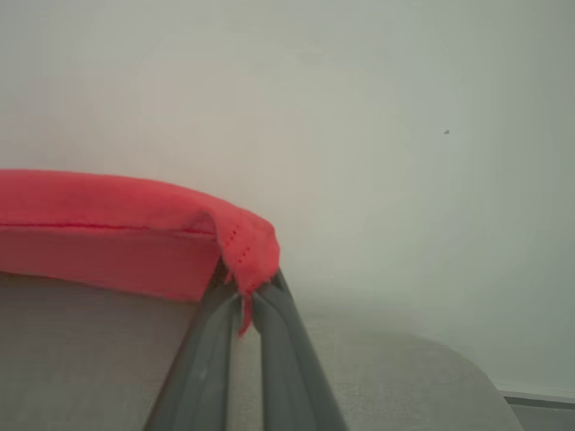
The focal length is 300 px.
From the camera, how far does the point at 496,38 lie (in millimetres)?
320

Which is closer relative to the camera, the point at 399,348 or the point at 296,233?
the point at 399,348

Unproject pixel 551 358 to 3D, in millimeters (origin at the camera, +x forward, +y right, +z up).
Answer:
(560, 499, -270)

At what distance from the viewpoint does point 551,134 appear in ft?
1.21

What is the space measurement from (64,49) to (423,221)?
1.571ft

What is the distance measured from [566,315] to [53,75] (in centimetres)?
82.9

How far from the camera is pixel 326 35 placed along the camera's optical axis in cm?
31.2

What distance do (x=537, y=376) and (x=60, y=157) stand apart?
2.998 feet

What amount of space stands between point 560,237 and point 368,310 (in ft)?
0.94

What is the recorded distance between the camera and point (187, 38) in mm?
305

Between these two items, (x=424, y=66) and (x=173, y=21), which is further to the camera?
(x=424, y=66)

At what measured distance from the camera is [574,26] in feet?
1.04

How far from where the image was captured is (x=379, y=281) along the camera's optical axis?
467 millimetres

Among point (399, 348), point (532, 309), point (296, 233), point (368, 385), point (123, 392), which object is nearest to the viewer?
point (123, 392)

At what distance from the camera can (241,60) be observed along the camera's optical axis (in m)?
0.32

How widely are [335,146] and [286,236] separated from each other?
0.14 metres

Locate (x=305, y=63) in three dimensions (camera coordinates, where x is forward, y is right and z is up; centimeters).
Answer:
(32.3, 1.8, 15.9)

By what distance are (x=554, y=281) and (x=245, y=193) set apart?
1.623ft

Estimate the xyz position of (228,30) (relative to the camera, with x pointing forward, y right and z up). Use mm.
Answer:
(305, -60, 188)

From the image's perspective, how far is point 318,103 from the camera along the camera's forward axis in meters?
0.34

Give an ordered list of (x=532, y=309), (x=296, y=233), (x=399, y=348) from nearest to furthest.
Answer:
(x=399, y=348) → (x=296, y=233) → (x=532, y=309)

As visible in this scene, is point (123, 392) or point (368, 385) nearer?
point (123, 392)

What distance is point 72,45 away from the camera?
30.0cm
